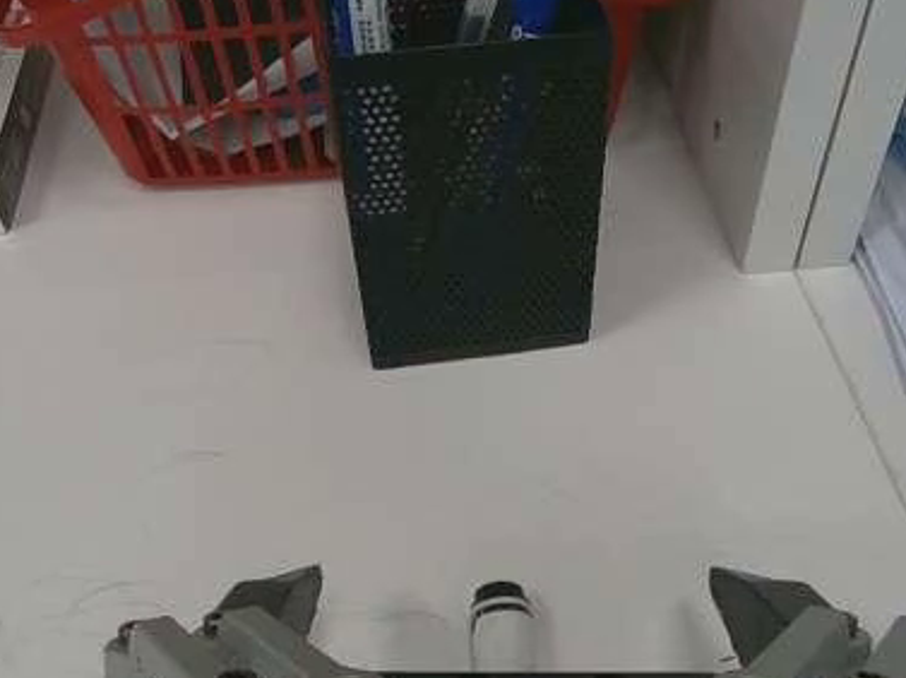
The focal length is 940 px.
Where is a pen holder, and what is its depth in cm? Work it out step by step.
Position in the image: (469, 140)
Opposite edges: (340, 147), (604, 147)
Size in pixels = 604 - 340 = 264 px
True size: about 7.1 cm
Distance = focal length * true size / size in pixels = 940 * 7.1 / 264 = 25.3 cm
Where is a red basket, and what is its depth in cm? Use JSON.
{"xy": [186, 6], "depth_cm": 30.9}
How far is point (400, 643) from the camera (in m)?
0.241
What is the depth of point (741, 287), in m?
0.323
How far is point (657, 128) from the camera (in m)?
0.386
